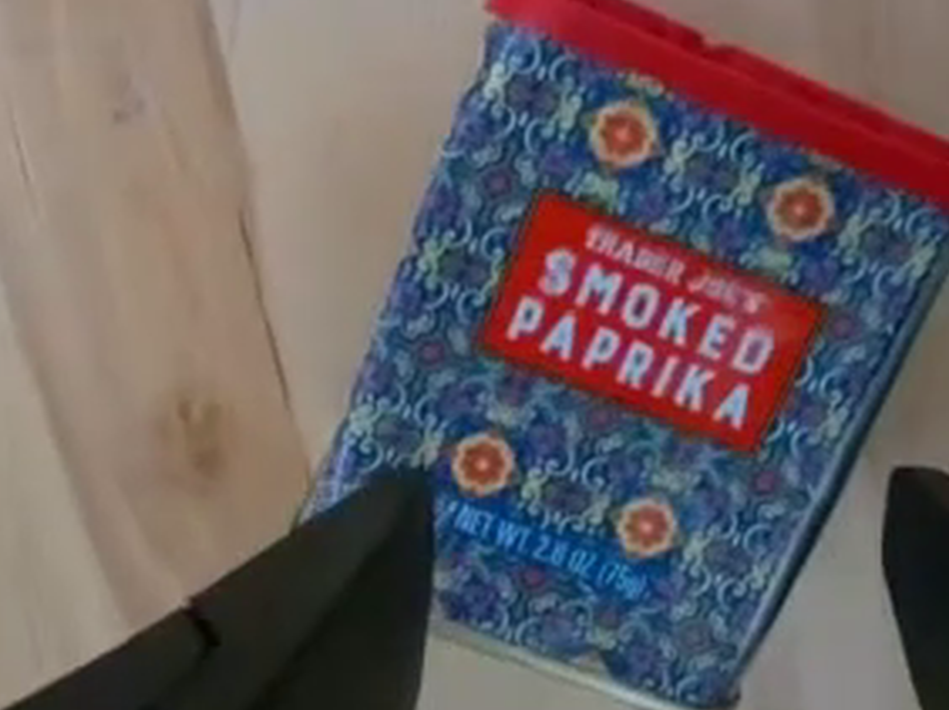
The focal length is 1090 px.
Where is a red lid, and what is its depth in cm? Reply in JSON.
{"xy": [540, 1], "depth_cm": 11.9}
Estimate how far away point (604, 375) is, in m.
0.132
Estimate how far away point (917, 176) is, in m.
0.125
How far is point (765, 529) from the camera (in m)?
0.137
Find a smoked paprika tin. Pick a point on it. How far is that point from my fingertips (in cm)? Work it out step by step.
Where the fingertips would meet: pixel (669, 511), depth ≈ 11.0 cm
Smoked paprika tin: pixel (688, 227), depth ≈ 12.7 cm
Ahead = object depth − fingertip depth = 12.7 − 11.0 = 1.7 cm
Right of the fingertips ≈ 0.4 cm
Down from the fingertips ≈ -3.0 cm
Total distance = √(ahead² + right² + down²) = √(1.7² + 0.4² + (-3.0)²) = 3.5 cm
